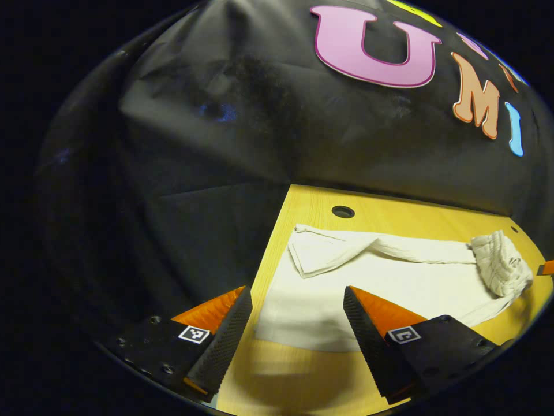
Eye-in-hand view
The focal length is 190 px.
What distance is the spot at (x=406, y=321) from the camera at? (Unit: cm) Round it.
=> Approx. 7 cm.
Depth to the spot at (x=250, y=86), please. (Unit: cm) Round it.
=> Approx. 32 cm.
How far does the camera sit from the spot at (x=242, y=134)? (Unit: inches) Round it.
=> Approx. 16 in.
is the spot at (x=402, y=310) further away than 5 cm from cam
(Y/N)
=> Y.
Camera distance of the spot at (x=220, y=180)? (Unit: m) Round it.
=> Approx. 0.46 m.
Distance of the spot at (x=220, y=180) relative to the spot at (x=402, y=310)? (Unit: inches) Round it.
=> Approx. 19 in.
